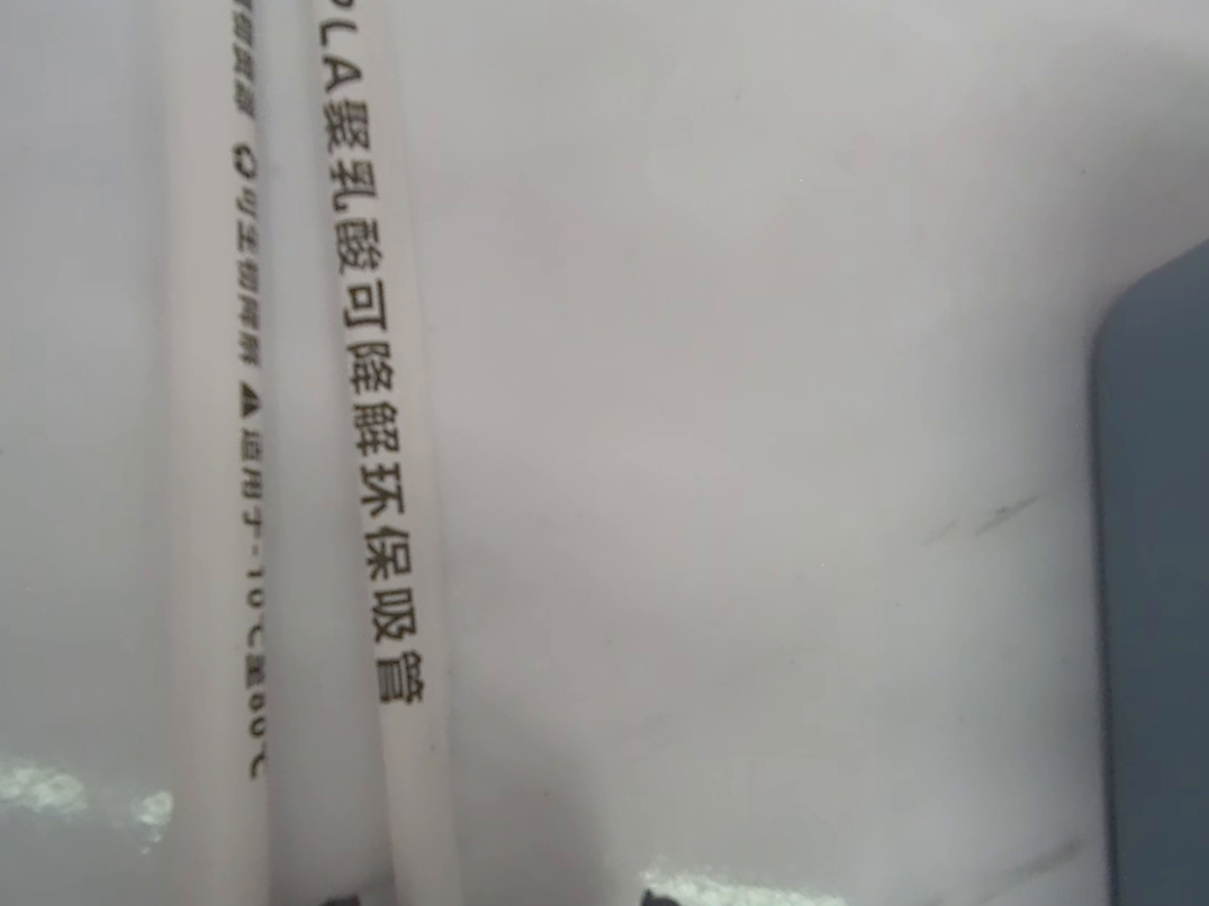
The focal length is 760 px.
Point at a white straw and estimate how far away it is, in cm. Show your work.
Location: (217, 219)
Endpoints: (170, 476), (264, 475)
Span in pixels = √((264 - 170)² + (476 - 475)²) = 94 px
Actual span ≈ 1.1 cm
Depth = focal length · actual span / span in pixels = 760 · 1.1 / 94 = 8.9 cm
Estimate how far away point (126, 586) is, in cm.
9.5
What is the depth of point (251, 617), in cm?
9.5
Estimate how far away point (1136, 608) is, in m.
0.123
